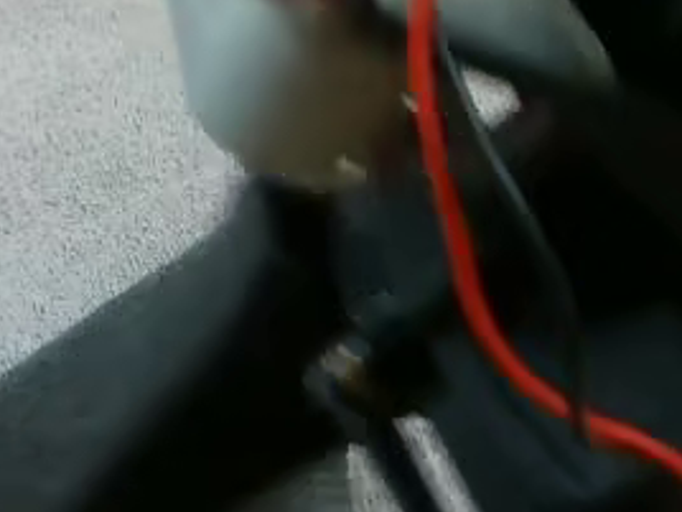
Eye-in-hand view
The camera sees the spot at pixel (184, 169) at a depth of 466 millimetres.
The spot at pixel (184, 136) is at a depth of 474 millimetres.
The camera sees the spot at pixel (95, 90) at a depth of 474 millimetres.
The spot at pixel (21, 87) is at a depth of 466 millimetres.
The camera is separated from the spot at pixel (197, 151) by 472 millimetres.
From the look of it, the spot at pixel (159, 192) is 458 millimetres from the camera.
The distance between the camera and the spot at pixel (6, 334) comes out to 417 millimetres.
